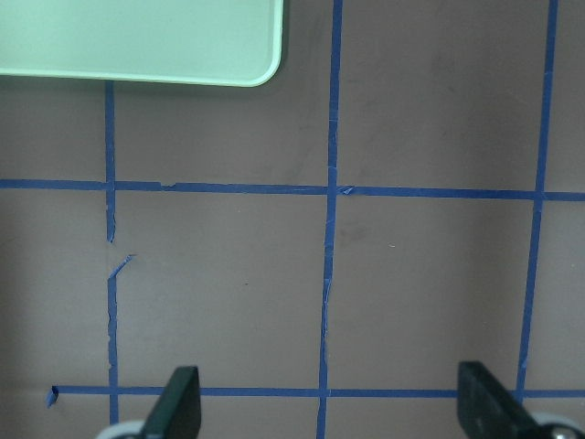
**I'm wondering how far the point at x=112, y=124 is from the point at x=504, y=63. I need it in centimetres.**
43.7

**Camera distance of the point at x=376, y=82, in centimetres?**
46.8

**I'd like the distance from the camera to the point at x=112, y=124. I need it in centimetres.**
46.3

